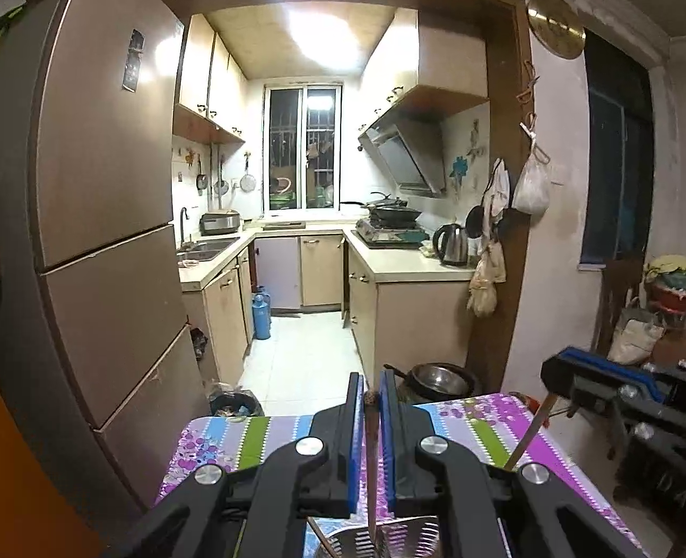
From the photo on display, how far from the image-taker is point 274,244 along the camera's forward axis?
9.370 ft

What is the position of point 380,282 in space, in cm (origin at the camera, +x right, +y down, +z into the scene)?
(17.0, 1.4, 149.2)

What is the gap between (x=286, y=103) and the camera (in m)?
3.005

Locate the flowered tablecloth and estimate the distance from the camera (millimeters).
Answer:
(466, 421), 613 millimeters

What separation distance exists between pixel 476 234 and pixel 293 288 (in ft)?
6.472

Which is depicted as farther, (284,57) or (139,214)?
(284,57)

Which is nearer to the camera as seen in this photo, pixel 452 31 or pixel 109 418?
pixel 109 418

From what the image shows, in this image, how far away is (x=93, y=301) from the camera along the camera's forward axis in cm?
55.0

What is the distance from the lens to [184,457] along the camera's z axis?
51.7 centimetres

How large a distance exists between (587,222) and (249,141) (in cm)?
294.8

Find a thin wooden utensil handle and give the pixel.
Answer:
(372,464)

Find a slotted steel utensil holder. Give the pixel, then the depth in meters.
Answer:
(402, 543), 0.289 meters

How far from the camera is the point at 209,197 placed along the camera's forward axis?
2.960m

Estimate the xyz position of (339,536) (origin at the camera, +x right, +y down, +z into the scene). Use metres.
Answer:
(-0.011, 0.273, 0.269)

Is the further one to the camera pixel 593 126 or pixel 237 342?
pixel 237 342

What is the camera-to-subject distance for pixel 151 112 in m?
0.720

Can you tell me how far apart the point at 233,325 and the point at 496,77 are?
6.534 feet

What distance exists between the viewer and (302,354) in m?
2.360

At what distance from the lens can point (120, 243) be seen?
2.150ft

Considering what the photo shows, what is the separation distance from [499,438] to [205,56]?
228.6 cm
